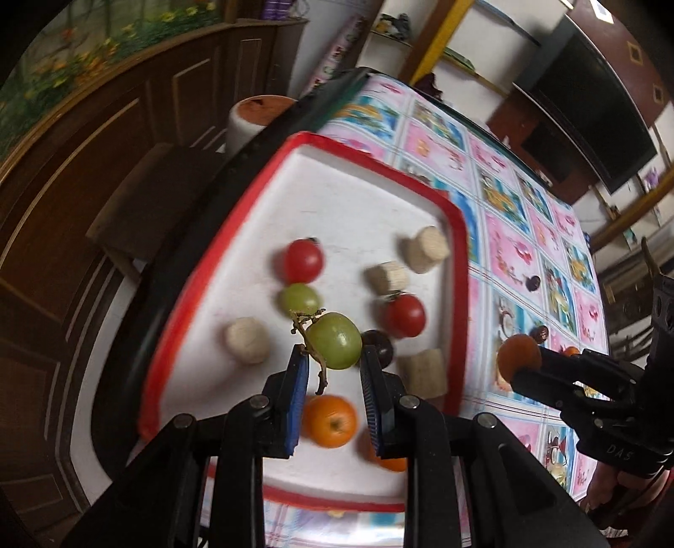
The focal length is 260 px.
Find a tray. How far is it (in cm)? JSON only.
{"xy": [321, 189], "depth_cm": 23.9}
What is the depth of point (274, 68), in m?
0.98
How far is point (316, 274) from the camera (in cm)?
18.1
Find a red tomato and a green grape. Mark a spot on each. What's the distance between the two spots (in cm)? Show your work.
Red tomato: at (303, 259), depth ≈ 17.4 cm
Green grape: at (333, 335), depth ≈ 11.4 cm
Difference across the image ≈ 4.5 cm
Depth difference = 17.4 − 11.4 = 6.0 cm
Straight-line distance = √(difference across the image² + depth difference²) = √(4.5² + 6.0²) = 7.5 cm
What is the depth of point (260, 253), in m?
0.20
